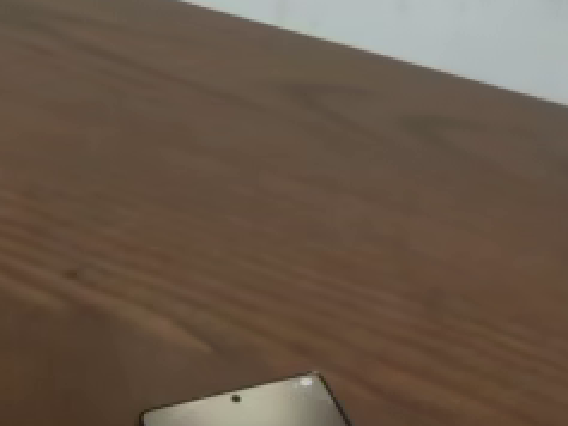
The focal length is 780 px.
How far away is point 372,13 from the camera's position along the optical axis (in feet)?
1.950

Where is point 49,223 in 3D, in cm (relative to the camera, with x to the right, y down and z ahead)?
(-11.1, 0.5, 36.2)

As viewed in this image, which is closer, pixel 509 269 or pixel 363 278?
pixel 363 278

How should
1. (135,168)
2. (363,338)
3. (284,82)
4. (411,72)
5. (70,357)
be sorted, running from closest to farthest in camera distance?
(70,357), (363,338), (135,168), (284,82), (411,72)

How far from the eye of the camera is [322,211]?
1.388 ft

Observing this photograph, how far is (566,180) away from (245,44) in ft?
0.795

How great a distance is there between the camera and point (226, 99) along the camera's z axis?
0.497 meters

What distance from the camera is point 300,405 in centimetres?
30.1

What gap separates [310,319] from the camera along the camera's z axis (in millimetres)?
357

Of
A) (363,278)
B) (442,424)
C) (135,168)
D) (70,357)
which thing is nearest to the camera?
(70,357)

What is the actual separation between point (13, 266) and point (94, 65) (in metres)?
0.195

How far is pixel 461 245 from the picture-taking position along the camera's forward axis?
1.413ft

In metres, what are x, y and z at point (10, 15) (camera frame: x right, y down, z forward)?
(-0.189, -0.136, 0.516)

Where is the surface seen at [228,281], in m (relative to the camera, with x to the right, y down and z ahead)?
(-0.026, 0.031, 0.362)

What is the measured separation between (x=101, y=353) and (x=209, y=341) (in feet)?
0.150

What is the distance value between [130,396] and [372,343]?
0.112 meters

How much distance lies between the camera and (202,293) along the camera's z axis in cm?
35.2

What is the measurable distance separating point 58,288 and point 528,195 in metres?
0.297

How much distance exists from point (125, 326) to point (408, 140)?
255mm

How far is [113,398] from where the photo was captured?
296 mm

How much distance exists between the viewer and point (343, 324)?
0.360 meters

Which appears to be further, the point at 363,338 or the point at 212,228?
the point at 212,228

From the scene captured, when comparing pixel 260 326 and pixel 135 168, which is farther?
pixel 135 168
